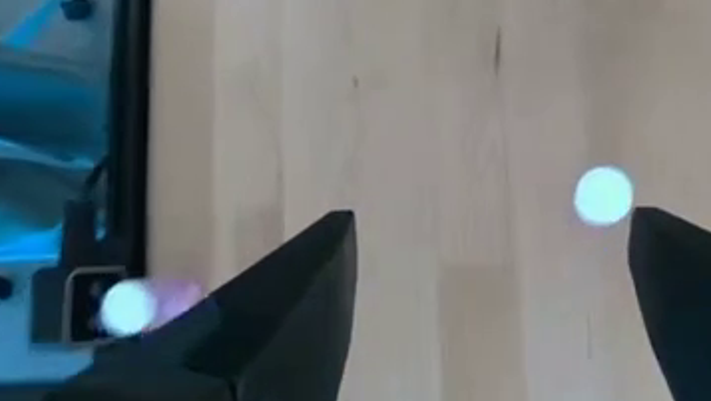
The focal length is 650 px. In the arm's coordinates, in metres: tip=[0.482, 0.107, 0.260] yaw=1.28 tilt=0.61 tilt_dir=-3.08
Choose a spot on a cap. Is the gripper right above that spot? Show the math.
Cap: at (606, 196)
Going straight down, the gripper lands at: (571, 251)
Offset right in the image ≈ 0.019 m
Offset up in the image ≈ 0.024 m
Image right, in the arm's axes = (cos(yaw), sin(yaw)) = (cos(1.28), sin(1.28)) = (0.287, 0.958)
Image up, in the arm's axes = (-sin(yaw), cos(yaw)) = (-0.958, 0.287)
Move = offset right · image right + offset up · image up = 0.019 · (0.287, 0.958) + 0.024 · (-0.958, 0.287) = (-0.018, 0.025) m
Target = tip + move = (0.482, 0.107) + (-0.018, 0.025) = (0.464, 0.132) m
Length of the move = √((-0.018)² + 0.025²) = 0.031 m
Lined up (within 0.02 m)? 0.031 ≥ 0.02, so no
